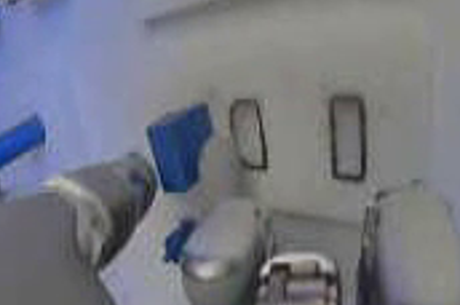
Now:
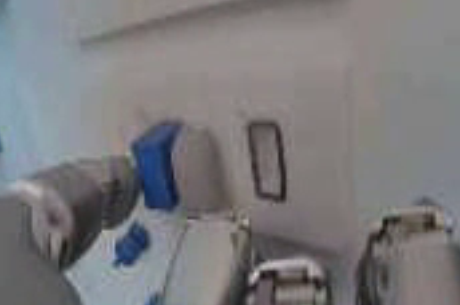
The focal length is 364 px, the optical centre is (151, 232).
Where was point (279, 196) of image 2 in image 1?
[358, 175]
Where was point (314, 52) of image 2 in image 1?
[396, 28]
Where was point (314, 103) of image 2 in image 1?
[396, 76]
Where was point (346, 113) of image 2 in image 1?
[426, 88]
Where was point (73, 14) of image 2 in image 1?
out of view
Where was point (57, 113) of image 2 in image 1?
[114, 98]
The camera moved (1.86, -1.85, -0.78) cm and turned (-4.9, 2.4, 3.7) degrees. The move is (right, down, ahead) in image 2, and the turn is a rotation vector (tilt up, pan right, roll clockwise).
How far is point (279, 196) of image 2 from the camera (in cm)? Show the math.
In image 1: (358, 175)
Lens distortion: too large to triangulate
Depth by eye: about 11.7 cm
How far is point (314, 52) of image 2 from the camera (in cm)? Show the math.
In image 1: (396, 28)
Lens distortion: too large to triangulate
Depth by eye: about 9.1 cm
